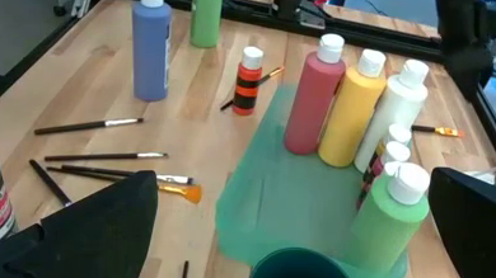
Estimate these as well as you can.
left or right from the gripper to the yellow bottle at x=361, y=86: right
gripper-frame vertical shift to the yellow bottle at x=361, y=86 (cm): down by 7.6
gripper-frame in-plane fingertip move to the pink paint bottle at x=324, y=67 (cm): right by 5.8 and down by 5.6
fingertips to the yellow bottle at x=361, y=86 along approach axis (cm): 36.0
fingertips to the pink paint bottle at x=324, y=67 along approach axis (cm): 37.1
